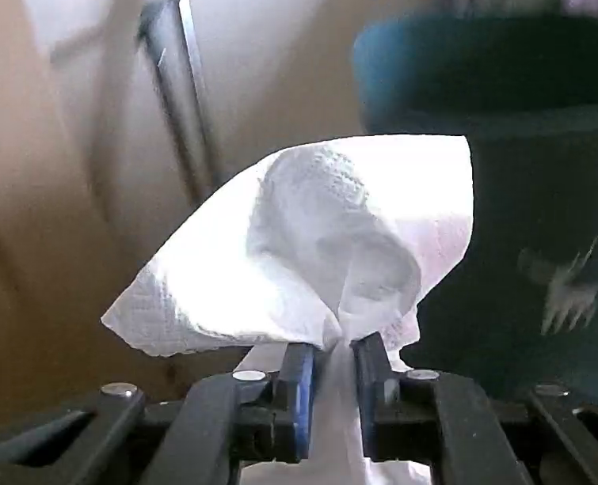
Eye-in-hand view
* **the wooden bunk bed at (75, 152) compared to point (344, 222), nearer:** Not in frame
* **viewer distance to the crumpled white paper towel at (307, 254) (metres):** 0.147
* **farther one between point (551, 4) and the teal bin at (538, 183):** point (551, 4)
